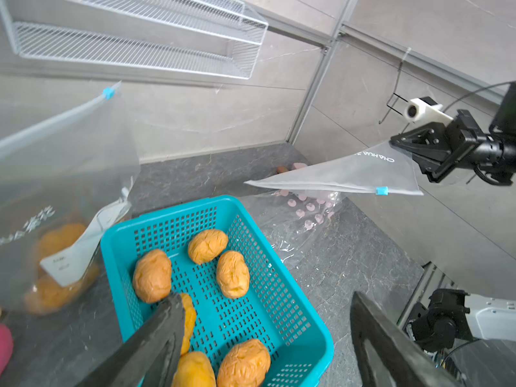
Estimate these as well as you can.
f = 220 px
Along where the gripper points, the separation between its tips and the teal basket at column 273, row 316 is 210 mm.
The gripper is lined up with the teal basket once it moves 11 mm right and 323 mm down.
